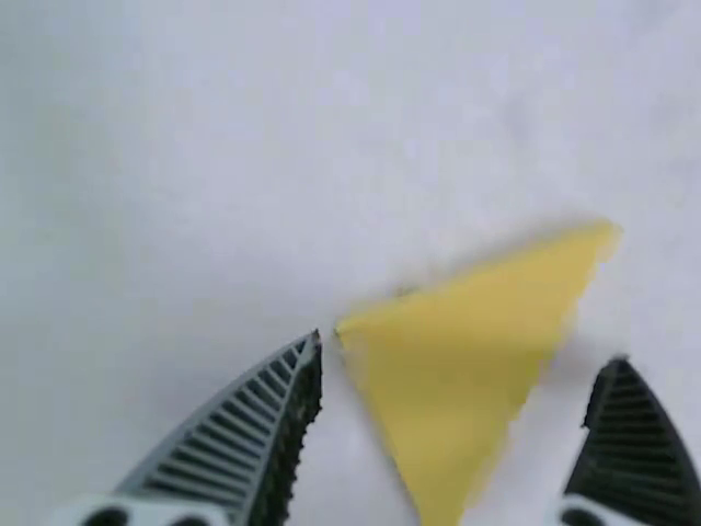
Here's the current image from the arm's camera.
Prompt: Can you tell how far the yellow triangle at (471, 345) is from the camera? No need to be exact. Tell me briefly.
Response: 121 mm.

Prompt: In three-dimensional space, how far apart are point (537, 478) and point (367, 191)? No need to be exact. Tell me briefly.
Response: Roughly 90 mm.

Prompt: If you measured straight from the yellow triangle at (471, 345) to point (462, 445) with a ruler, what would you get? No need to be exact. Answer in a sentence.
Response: My estimate is 28 mm.

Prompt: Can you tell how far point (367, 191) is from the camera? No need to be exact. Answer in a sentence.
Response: I'd say 123 mm.

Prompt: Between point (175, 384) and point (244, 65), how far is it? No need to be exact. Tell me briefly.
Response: About 91 mm, straight-line.

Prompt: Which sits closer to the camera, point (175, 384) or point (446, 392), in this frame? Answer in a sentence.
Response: Point (446, 392) is closer.

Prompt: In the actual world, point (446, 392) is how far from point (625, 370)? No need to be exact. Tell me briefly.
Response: 41 mm or so.

